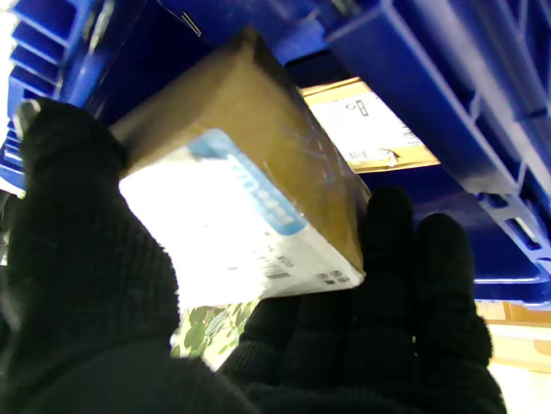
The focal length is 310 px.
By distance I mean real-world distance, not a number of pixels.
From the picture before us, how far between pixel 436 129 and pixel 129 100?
0.184 m

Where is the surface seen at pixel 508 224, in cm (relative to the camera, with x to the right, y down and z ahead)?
(8.3, 0.6, 10.4)

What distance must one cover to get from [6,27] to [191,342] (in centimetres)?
79.7

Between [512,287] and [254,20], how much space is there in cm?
25.5

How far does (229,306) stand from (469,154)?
0.858 meters

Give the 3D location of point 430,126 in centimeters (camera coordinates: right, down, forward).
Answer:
(3.6, -1.8, 7.0)

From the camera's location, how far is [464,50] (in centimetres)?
6.2

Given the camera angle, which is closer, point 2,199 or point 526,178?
point 526,178

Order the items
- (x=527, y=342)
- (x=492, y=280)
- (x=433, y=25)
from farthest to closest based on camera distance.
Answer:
(x=527, y=342) > (x=492, y=280) > (x=433, y=25)

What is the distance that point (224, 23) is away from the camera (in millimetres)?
221

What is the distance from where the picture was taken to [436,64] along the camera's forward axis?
6.2 cm

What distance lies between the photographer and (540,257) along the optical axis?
0.123 metres

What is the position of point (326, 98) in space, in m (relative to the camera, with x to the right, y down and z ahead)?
(0.036, -0.076, 0.220)

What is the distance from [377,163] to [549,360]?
0.427 meters

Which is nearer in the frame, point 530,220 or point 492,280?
point 530,220

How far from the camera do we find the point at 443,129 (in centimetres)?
6.9

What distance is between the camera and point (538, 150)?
94 millimetres

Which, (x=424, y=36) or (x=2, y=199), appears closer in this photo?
(x=424, y=36)

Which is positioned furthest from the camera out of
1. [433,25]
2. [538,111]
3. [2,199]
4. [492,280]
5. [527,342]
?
[2,199]

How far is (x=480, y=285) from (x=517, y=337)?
348 mm

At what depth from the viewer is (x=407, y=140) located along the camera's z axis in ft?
0.784

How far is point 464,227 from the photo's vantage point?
24.9 cm

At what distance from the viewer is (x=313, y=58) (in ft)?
0.703
